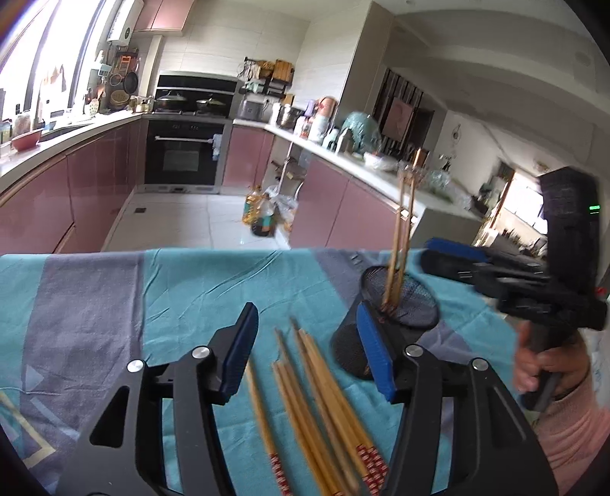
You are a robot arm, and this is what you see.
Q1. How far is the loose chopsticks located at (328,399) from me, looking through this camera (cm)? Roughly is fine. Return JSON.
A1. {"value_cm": 18}

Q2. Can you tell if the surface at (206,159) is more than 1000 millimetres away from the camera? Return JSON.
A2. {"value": true}

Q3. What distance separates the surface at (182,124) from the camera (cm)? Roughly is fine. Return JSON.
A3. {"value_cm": 170}

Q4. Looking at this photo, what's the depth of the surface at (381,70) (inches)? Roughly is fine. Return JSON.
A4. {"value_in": 105}

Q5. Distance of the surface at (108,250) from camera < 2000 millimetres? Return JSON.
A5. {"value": true}

